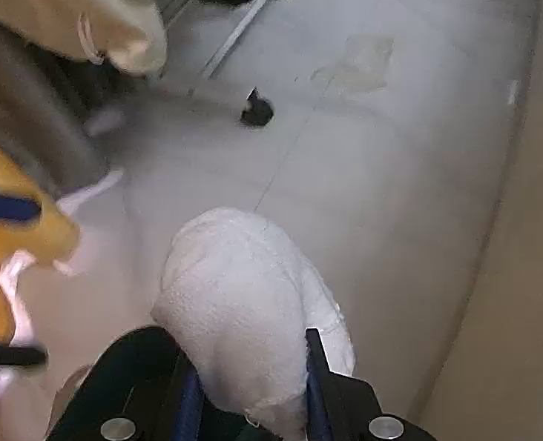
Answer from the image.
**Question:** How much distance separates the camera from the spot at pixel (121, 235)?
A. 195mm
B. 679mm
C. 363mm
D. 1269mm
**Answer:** B

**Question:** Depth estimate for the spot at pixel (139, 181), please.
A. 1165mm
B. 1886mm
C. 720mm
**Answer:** C

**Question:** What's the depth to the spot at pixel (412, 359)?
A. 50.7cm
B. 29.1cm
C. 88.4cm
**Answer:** A

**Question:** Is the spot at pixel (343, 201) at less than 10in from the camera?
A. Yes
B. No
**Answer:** B

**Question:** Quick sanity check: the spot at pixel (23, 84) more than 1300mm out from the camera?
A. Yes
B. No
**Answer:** B

